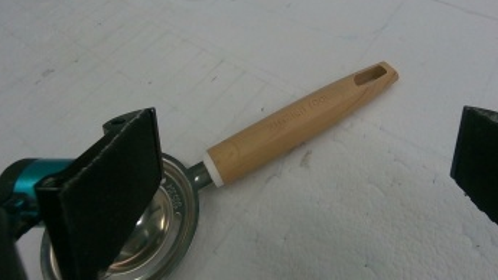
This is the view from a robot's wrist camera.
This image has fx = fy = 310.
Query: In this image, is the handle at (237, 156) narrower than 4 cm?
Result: Yes
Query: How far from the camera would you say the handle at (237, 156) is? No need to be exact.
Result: Its depth is about 15 cm.
